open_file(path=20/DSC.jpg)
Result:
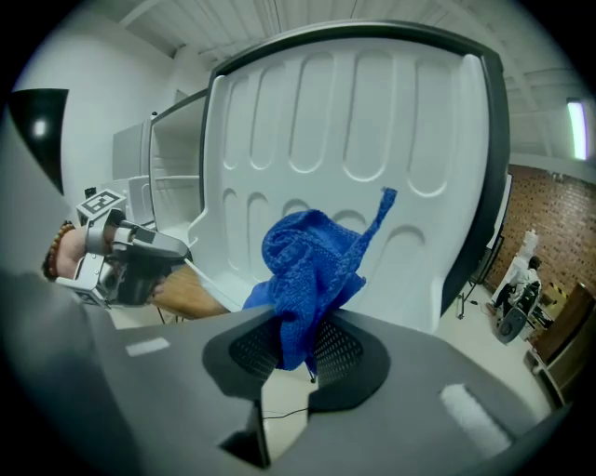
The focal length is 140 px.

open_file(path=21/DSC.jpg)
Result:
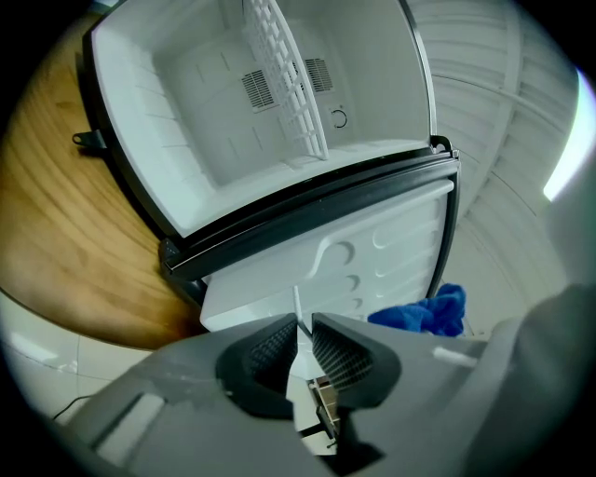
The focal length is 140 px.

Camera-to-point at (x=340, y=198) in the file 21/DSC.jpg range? 0.135 m.
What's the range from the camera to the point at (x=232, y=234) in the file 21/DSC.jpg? 0.137 m.
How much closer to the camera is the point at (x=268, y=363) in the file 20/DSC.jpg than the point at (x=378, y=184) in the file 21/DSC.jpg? 0.059 m.
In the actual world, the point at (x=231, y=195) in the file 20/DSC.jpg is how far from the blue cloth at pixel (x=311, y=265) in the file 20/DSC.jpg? 0.180 m.
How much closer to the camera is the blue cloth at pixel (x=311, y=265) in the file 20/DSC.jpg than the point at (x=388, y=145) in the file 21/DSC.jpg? 0.079 m.
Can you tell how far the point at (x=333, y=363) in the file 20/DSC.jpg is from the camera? 0.072 m.
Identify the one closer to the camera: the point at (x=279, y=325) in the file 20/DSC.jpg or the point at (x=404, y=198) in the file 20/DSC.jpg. The point at (x=279, y=325) in the file 20/DSC.jpg.
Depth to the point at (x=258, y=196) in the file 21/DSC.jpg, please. 0.160 m.
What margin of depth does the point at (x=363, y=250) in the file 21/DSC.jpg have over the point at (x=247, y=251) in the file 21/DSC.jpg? 0.039 m.
